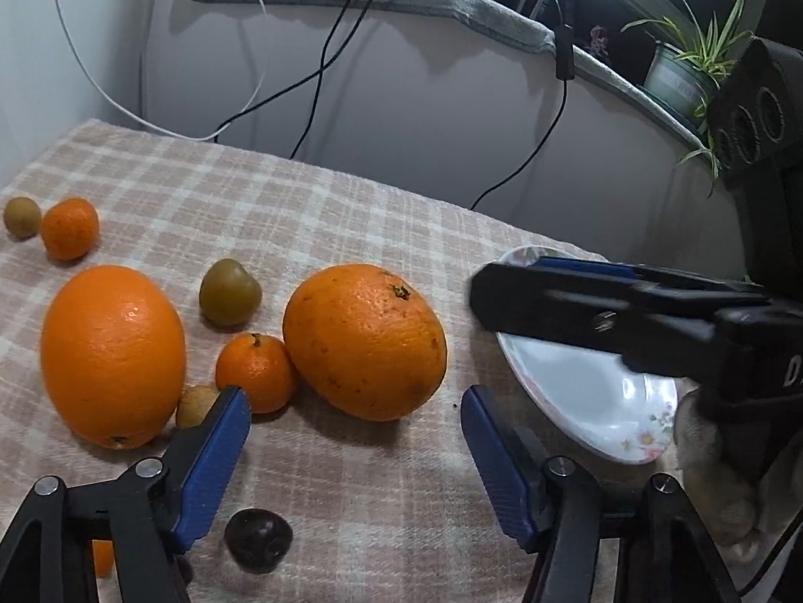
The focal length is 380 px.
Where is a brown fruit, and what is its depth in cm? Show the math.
Pixel: (228, 291)
Edges: (206, 273), (250, 317)
Apparent span = √((250 - 206)² + (317 - 273)²) = 62 px
True span ≈ 3.1 cm
Distance from the camera = focal length · true span / apparent span = 380 · 3.1 / 62 = 19.0 cm
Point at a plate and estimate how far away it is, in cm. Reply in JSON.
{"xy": [617, 412], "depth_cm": 20.8}
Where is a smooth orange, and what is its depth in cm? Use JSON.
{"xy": [111, 337], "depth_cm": 11.0}
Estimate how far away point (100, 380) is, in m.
0.103
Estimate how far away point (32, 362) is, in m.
0.134
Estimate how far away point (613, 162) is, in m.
0.429
